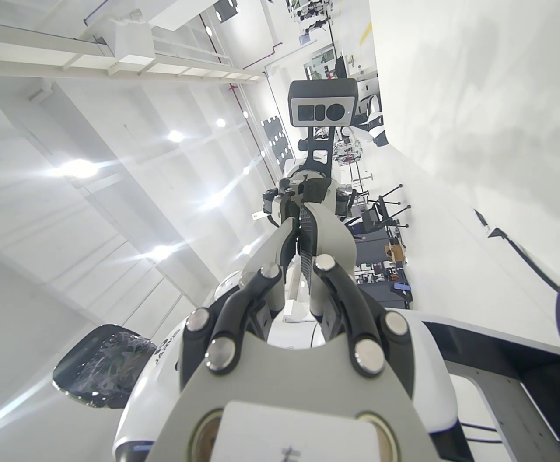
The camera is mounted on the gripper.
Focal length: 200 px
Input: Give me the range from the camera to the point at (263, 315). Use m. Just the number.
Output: 0.080
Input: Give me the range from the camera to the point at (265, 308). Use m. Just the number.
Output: 0.081
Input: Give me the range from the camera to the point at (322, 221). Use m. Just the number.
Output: 0.105
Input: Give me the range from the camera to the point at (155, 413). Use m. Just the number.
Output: 0.340
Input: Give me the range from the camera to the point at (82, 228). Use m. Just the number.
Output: 3.750
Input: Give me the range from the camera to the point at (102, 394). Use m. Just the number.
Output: 0.459
